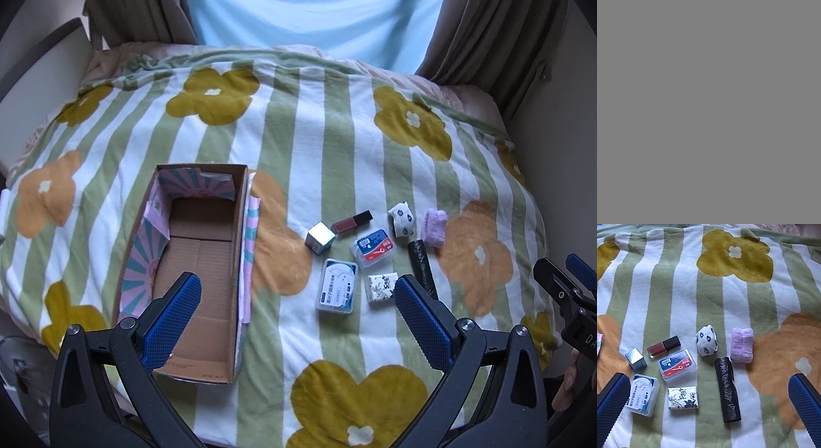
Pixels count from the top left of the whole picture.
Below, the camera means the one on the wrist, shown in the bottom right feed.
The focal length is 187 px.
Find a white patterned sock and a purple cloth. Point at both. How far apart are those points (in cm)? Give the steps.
White patterned sock: at (707, 341), depth ≈ 43.2 cm
Purple cloth: at (742, 345), depth ≈ 42.7 cm
Offset in the image plane ≈ 8.1 cm
Depth offset = 43.2 - 42.7 = 0.5 cm
Straight-line distance = sqrt(offset in the image plane^2 + depth offset^2) = sqrt(8.1^2 + 0.5^2) = 8.1 cm
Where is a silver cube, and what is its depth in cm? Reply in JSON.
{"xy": [637, 359], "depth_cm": 41.4}
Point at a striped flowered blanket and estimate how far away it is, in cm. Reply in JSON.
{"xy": [678, 284], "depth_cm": 52.8}
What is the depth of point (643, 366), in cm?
42.9
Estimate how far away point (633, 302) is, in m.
0.525
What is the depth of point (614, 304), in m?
0.526
